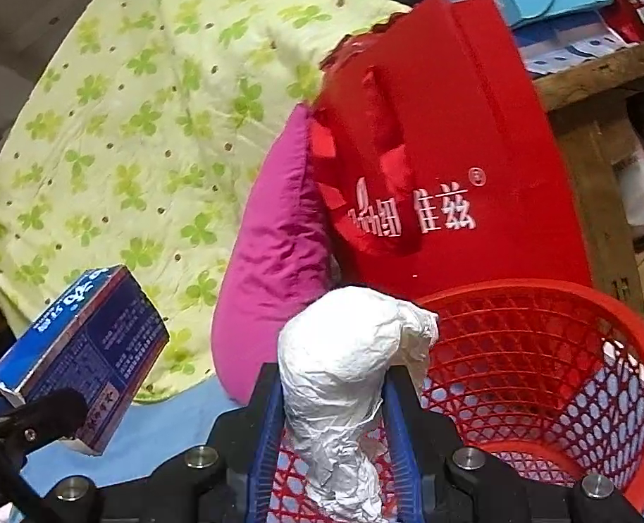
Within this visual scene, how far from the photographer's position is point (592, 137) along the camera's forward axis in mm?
495

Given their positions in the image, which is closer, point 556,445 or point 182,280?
point 556,445

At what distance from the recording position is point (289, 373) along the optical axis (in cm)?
11.6

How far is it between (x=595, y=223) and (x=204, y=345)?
88.9 cm

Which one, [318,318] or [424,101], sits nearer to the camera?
[318,318]

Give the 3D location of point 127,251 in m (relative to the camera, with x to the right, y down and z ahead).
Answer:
(-0.558, -0.027, 1.155)

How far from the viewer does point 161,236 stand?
3.827ft

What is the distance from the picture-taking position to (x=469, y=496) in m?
0.069

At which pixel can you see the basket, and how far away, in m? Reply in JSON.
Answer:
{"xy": [625, 397], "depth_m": 0.183}

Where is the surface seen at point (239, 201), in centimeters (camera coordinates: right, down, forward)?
(-20.0, -14.5, 102.9)

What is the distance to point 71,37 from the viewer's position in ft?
3.691

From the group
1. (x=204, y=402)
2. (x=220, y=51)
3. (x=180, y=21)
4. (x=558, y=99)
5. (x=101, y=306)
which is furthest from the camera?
(x=180, y=21)

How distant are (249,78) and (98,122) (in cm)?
63.4

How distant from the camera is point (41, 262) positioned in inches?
44.03

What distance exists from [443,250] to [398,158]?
3.37 inches

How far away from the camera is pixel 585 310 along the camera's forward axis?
221mm

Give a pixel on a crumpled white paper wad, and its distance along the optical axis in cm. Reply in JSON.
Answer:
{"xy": [342, 397], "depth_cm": 11.4}

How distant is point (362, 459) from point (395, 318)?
0.044 metres

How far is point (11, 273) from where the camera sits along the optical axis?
108.2 cm
